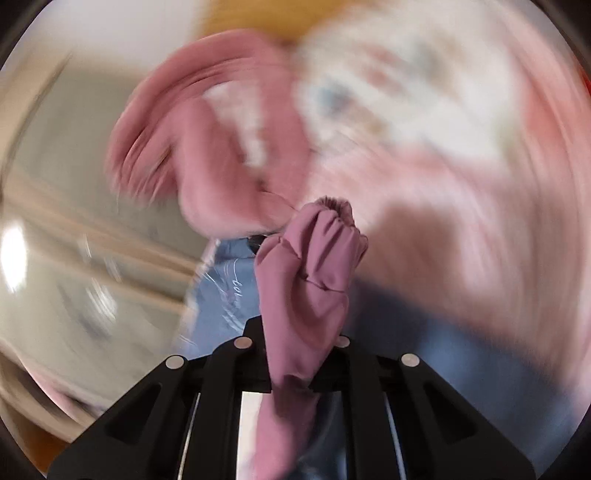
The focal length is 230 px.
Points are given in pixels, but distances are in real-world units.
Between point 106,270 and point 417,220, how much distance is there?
1129 millimetres

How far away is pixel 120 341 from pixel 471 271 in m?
1.265

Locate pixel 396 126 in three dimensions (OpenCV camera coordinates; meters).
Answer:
(0.109, -0.121, 0.202)

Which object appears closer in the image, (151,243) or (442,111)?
(442,111)

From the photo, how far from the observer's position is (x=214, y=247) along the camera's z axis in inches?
32.35

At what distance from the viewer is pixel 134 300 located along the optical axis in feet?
2.760

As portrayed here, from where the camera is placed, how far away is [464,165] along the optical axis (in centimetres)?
13.0

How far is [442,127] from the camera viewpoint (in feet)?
0.493

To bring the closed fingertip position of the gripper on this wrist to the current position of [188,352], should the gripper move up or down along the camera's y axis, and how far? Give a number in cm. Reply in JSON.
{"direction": "down", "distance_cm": 37.4}

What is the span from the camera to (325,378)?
0.228 ft

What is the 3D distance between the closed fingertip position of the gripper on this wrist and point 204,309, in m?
0.634

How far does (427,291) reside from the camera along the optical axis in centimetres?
13.3

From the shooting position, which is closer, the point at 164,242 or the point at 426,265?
the point at 426,265

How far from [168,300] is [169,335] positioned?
0.182 m

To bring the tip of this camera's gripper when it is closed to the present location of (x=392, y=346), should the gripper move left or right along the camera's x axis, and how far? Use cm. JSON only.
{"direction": "right", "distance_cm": 6.9}

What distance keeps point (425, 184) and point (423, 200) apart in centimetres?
1.5

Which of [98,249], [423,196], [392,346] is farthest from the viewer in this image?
[98,249]

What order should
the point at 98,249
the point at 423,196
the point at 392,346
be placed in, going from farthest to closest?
the point at 98,249 → the point at 423,196 → the point at 392,346

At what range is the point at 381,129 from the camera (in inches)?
8.75

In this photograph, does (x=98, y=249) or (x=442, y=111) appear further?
(x=98, y=249)

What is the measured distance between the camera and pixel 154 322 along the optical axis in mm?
891

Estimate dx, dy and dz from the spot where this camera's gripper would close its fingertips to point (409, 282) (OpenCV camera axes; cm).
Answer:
(8.4, -0.6, 2.1)

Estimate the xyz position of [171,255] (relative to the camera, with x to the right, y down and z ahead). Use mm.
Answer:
(-558, 66, 945)

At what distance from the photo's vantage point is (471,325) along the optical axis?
0.314ft

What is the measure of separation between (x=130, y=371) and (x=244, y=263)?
1049mm

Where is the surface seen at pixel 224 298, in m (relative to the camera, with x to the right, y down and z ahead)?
(-0.169, 0.140, 0.530)

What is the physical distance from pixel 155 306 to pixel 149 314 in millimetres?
56
